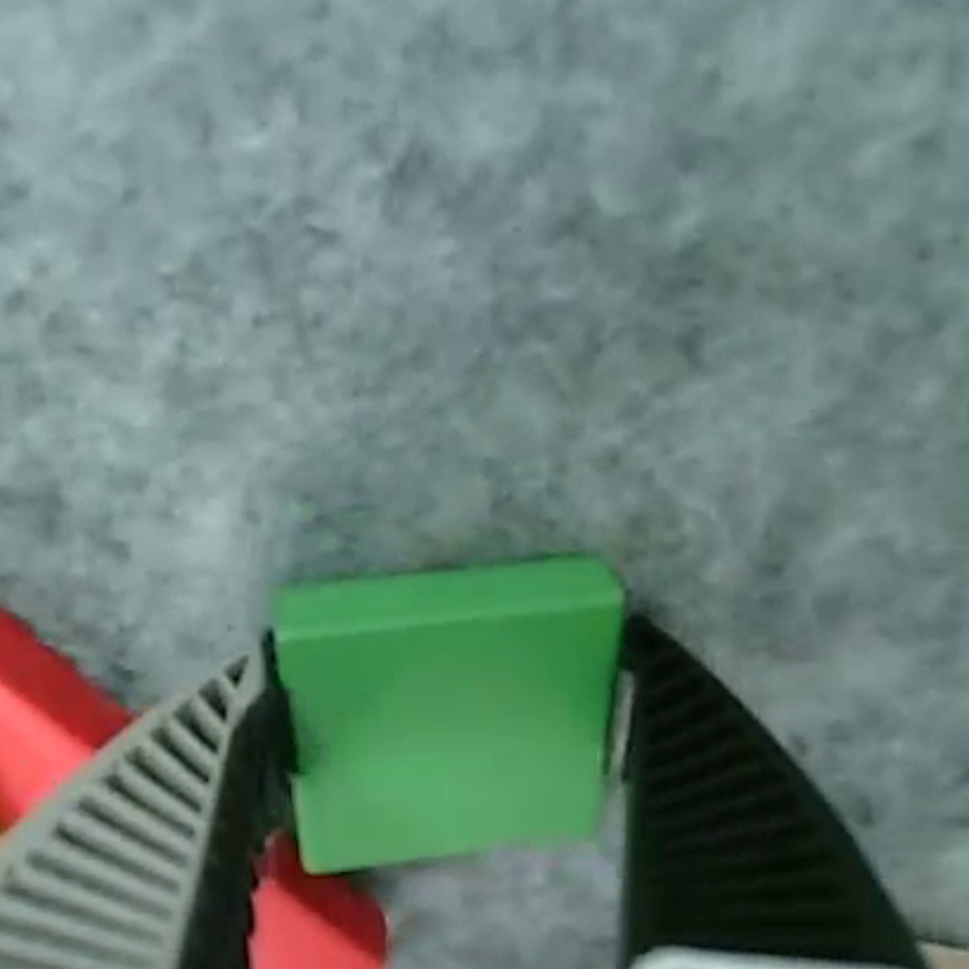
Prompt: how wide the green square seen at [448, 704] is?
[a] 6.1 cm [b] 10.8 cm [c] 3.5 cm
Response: [c] 3.5 cm

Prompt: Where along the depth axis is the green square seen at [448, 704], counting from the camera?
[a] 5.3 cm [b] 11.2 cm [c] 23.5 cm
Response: [b] 11.2 cm

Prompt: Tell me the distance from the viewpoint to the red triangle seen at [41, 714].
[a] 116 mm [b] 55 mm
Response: [a] 116 mm

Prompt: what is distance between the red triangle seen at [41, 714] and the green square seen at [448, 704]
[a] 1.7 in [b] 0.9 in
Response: [a] 1.7 in

